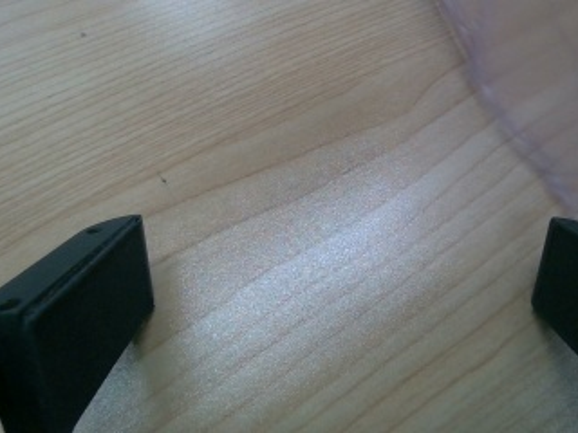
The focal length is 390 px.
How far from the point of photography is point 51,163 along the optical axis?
0.387ft

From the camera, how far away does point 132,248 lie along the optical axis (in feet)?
0.27

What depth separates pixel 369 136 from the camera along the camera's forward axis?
119 mm

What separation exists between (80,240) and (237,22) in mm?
101

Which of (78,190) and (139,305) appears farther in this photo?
(78,190)

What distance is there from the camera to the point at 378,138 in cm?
11.9

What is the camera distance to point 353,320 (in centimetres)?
9.6

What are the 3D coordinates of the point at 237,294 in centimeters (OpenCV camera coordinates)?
(-1.3, 2.0, 10.0)

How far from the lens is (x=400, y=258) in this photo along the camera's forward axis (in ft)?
0.34

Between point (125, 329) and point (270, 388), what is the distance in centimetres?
3.5

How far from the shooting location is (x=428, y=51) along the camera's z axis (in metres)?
0.13

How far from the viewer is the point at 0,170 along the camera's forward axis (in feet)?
0.39

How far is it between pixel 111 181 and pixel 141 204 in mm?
13

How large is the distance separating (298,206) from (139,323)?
0.05 meters

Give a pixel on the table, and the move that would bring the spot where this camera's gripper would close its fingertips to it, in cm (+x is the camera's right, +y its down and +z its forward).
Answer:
(286, 181), offset (-1.6, -1.7, 0.1)

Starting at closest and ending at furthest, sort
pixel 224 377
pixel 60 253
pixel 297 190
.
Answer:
pixel 60 253 < pixel 224 377 < pixel 297 190

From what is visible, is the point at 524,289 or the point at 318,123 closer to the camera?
the point at 524,289

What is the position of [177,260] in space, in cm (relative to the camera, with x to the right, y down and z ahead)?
(-2.9, 1.2, 10.4)
